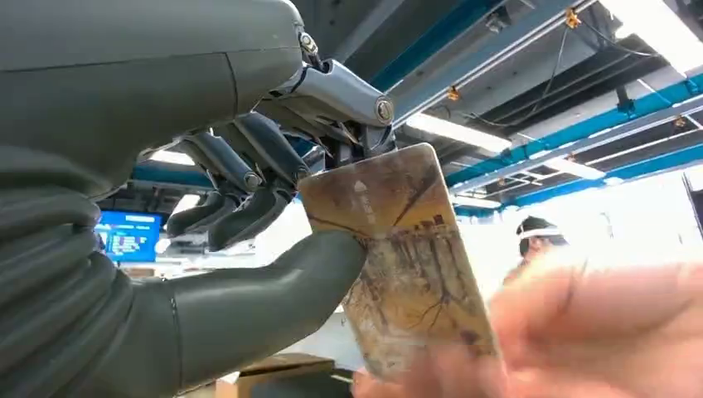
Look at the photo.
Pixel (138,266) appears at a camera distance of 5.72 m.
